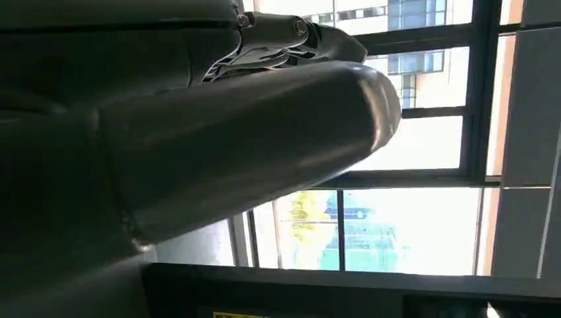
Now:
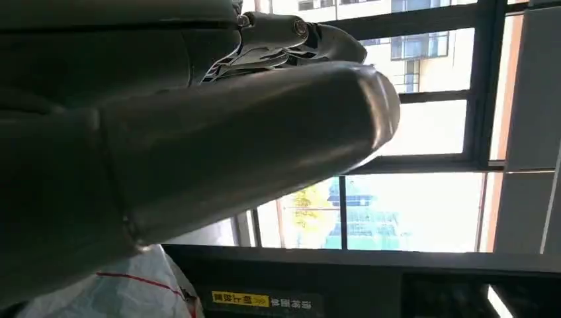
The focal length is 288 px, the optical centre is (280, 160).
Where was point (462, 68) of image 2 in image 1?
[458, 84]
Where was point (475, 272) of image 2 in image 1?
[474, 296]
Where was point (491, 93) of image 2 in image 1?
[486, 109]
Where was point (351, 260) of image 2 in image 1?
[351, 282]
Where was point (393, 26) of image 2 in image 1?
[390, 44]
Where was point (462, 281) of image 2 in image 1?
[461, 305]
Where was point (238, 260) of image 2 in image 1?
[239, 281]
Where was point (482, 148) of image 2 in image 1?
[479, 163]
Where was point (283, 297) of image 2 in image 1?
out of view
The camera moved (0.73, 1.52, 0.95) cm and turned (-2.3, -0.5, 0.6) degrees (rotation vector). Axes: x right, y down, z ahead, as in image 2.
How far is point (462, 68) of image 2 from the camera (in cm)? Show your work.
Same point in image 1: (458, 84)
Lens distortion: small
With the camera's turn undone = (458, 84) rotated by (2.3, 0.5, -0.6) degrees = (463, 69)
Parallax in x = 463 - 462 = 1 px, too small to triangulate
Depth ≈ 229.8 cm
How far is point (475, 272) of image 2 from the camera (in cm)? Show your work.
Same point in image 1: (474, 296)
Lens distortion: small
With the camera's turn undone = (474, 296) rotated by (2.3, 0.5, -0.6) degrees = (476, 281)
Parallax in y = 281 - 272 = 9 px, too small to triangulate
Depth ≈ 35.1 cm
